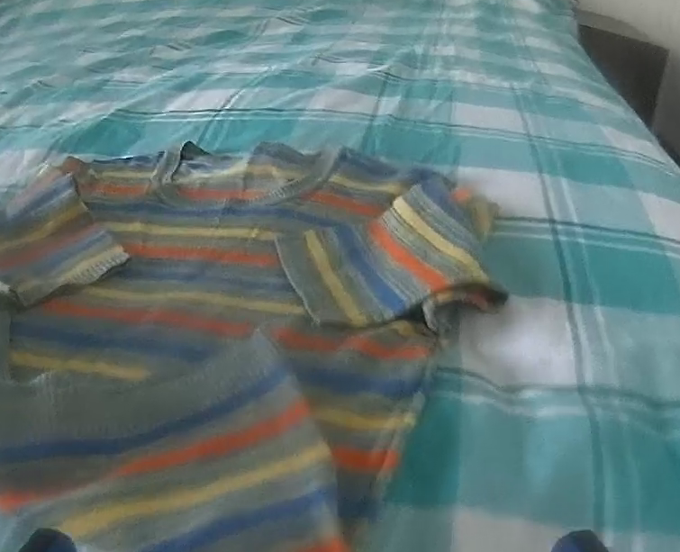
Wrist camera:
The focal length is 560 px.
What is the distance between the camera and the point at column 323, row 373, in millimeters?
In this image, the depth of the point at column 323, row 373 is roughly 297 millimeters.
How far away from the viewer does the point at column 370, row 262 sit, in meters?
From where the picture was taken, the point at column 370, row 262 is about 0.386 meters away.
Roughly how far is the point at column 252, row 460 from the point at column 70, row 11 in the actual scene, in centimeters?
Measured point to point, the point at column 252, row 460 and the point at column 70, row 11 are 156.1 centimeters apart.
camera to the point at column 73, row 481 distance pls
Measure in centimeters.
Along the camera's viewing axis, the point at column 73, row 481 is 22.2 centimeters out.
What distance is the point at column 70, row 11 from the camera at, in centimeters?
The estimated depth of the point at column 70, row 11 from the camera is 132.5 centimeters.
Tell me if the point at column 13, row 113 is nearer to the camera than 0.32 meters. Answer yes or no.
no
